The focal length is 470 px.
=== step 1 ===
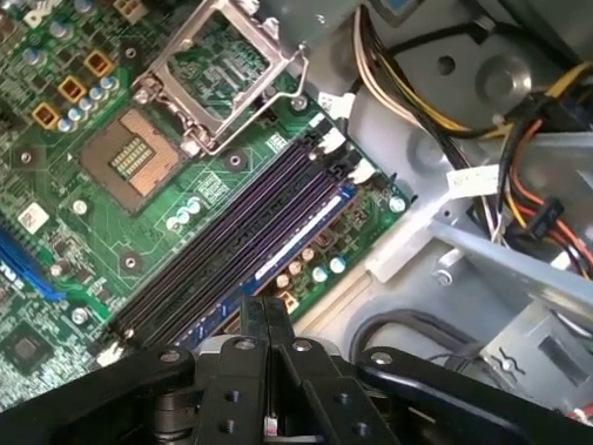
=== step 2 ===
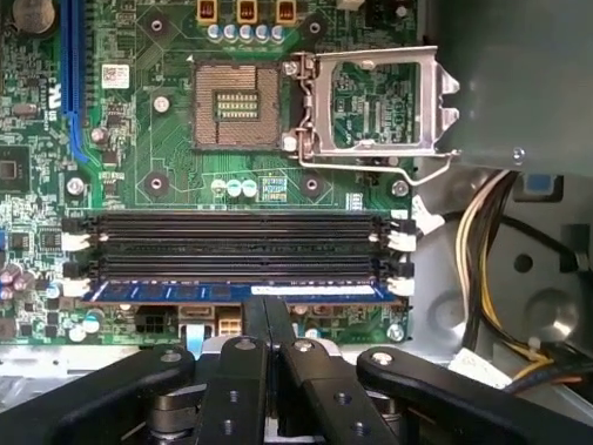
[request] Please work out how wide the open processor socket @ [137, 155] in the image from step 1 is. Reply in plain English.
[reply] The open processor socket @ [137, 155] in the image from step 1 is approximately 1.6 in in width.
